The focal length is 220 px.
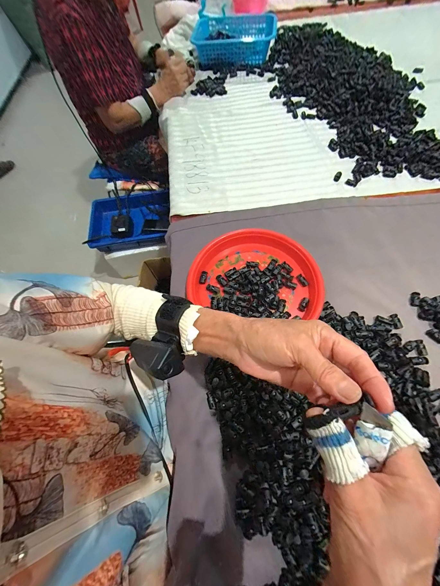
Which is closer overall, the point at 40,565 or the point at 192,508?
the point at 40,565

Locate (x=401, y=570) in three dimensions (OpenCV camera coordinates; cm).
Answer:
(9.7, 14.8, 11.7)

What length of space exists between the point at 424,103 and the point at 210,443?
1088mm

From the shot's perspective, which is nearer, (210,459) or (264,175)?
(210,459)

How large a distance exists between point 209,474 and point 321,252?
1.502 ft

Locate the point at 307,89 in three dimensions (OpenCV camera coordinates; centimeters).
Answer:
(28.4, -65.7, 70.8)

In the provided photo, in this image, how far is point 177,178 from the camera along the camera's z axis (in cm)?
59.8

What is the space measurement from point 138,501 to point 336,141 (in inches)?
34.38

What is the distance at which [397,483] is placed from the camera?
0.136m

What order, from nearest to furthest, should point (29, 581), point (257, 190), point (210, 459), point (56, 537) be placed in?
point (29, 581) < point (56, 537) < point (210, 459) < point (257, 190)

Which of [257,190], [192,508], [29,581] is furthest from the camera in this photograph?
[257,190]

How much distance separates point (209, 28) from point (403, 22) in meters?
0.793

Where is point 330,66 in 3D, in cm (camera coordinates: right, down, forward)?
(35.5, -73.2, 70.9)

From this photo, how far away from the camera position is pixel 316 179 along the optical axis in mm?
572

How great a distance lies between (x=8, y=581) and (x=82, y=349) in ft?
0.543

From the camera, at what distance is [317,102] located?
69.2cm

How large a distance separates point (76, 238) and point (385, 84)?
1.929m

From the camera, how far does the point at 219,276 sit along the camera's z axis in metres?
0.457

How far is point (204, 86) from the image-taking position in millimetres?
781

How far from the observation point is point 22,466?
0.167m

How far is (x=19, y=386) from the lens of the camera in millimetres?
185

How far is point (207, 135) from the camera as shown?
2.194 feet

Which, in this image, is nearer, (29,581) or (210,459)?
(29,581)
